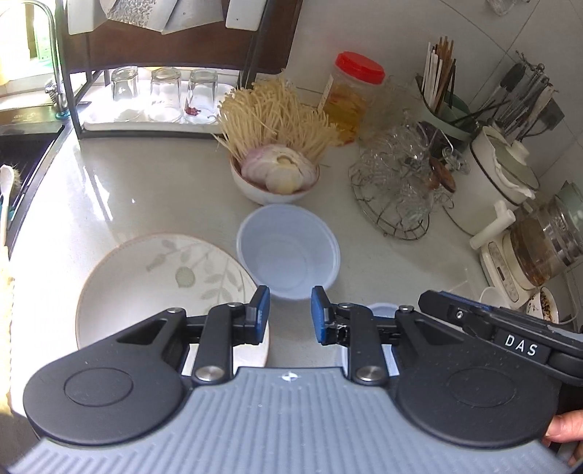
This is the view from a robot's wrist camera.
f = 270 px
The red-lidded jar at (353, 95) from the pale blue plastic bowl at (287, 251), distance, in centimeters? 30.0
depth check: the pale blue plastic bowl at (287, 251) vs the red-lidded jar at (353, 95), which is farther red-lidded jar
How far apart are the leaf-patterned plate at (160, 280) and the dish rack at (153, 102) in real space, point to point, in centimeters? 32.6
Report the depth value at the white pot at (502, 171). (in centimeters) 37.6
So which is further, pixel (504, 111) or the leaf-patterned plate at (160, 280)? pixel (504, 111)
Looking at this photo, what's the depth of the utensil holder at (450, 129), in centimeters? 46.0
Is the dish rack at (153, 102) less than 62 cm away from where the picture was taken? yep
